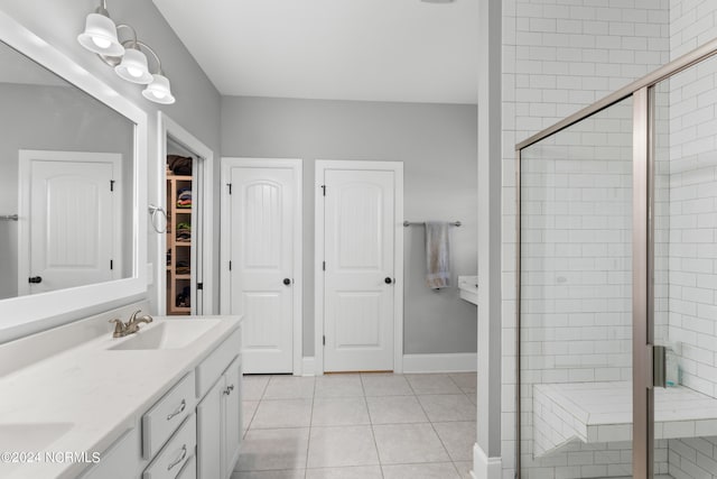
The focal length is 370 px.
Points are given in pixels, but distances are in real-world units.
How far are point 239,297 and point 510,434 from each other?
2.53 m

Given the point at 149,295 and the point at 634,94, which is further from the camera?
the point at 149,295

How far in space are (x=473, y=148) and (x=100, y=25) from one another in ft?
10.3

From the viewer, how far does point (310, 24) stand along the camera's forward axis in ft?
7.61

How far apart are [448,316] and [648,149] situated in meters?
2.65

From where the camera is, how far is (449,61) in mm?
2803

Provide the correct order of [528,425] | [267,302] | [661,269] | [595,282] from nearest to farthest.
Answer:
[661,269] → [595,282] → [528,425] → [267,302]

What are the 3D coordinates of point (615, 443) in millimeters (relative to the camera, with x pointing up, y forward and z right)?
(-723, 1297, 912)

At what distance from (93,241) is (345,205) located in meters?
2.22

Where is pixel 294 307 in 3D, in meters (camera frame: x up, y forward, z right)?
(-0.65, 3.49, -0.61)

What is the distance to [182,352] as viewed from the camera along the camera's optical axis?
1309 millimetres

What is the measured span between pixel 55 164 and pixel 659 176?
2.12 m

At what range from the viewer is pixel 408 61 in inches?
110

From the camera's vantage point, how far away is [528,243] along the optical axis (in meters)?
1.82

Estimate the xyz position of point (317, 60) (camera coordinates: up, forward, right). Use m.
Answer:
(1.36, 2.78, -0.31)

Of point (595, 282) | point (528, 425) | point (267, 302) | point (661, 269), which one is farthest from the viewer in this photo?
point (267, 302)

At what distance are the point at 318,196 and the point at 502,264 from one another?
2.03 metres

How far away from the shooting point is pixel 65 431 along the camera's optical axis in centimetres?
79

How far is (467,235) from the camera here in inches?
144

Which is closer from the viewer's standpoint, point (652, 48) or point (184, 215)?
point (652, 48)

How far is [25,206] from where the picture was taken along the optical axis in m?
1.24

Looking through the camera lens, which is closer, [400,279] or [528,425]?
[528,425]

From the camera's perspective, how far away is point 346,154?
3529 mm
